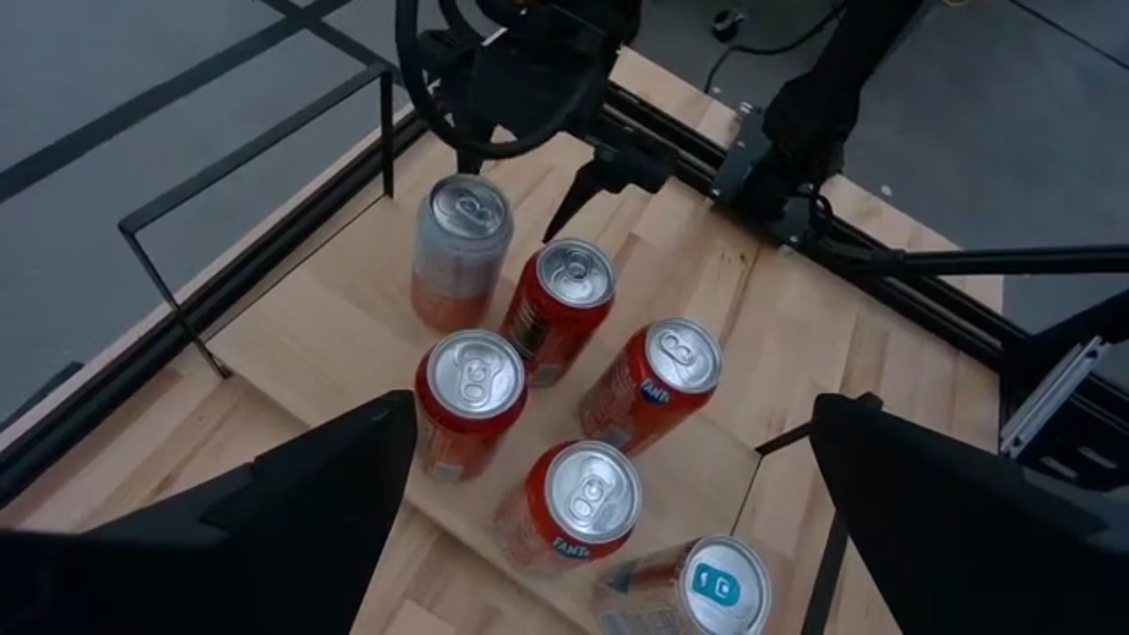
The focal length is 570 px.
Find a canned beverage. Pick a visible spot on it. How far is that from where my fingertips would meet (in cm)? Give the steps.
Where the fingertips would meet: pixel (621, 422), depth: about 11.0 cm
Canned beverage: pixel (464, 226), depth: about 37.4 cm
Forward = object depth - fingertip depth = 37.4 - 11.0 = 26.4 cm
Right of the fingertips: about -7.8 cm
Down from the fingertips: about -8.2 cm
Straight-line distance = sqrt(forward^2 + right^2 + down^2) = sqrt(26.4^2 + (-7.8)^2 + (-8.2)^2) = 28.7 cm
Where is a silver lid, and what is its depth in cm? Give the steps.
Pixel: (477, 371)
Edge pixels: (455, 334), (495, 413)
Size in the image = sqrt((495 - 455)^2 + (413 - 334)^2) = 89 px
True size: about 5.1 cm
Depth = focal length * true size / size in the image = 570 * 5.1 / 89 = 32.7 cm
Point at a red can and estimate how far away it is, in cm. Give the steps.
Pixel: (657, 385)
Edge pixels: (616, 358), (687, 416)
Size in the image = sqrt((687 - 616)^2 + (416 - 358)^2) = 92 px
True size: about 6.0 cm
Depth = focal length * true size / size in the image = 570 * 6.0 / 92 = 37.2 cm
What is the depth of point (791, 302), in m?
0.66
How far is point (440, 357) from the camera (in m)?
0.32
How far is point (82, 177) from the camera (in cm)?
137.5
